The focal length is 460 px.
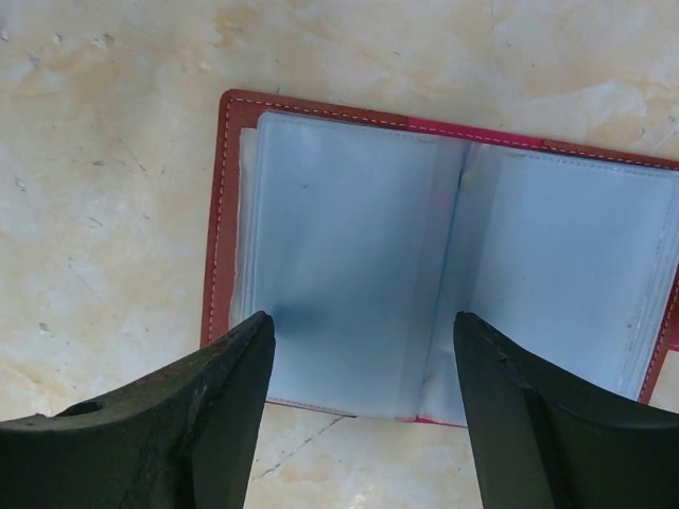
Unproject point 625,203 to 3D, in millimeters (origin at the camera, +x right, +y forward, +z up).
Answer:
(91, 139, 16)

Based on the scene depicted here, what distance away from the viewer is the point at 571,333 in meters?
0.148

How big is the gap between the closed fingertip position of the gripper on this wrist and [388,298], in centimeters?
1.2

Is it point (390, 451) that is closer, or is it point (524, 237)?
point (524, 237)

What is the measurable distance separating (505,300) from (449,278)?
0.066 feet

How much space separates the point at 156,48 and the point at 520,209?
0.125 meters

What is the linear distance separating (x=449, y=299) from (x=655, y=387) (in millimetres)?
82

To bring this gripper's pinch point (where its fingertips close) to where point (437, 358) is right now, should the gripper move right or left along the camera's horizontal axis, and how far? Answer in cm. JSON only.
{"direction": "right", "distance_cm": 2.6}

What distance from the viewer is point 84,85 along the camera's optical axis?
0.153m

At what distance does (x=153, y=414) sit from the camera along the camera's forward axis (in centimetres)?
7.3

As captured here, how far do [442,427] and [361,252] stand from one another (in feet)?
0.240

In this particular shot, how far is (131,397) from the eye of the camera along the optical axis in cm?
8.4

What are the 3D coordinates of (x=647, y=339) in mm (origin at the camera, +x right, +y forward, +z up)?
(105, 147, -29)

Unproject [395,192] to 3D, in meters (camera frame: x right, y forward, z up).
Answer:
(0.018, 0.146, 0.020)

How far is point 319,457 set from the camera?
0.174 m

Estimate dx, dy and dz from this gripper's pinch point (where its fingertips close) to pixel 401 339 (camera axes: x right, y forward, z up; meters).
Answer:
(0.013, 0.009, -0.008)

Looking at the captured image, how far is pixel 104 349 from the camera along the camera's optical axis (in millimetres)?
173

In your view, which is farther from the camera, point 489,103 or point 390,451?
point 390,451

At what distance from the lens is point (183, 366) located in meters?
0.100

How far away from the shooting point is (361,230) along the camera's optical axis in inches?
5.87

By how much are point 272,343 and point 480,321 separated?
0.213 feet

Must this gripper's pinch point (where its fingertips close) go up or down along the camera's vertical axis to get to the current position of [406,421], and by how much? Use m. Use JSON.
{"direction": "down", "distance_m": 0.040}

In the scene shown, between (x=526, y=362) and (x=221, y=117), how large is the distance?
11.6 centimetres

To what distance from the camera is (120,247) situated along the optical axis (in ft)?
0.536
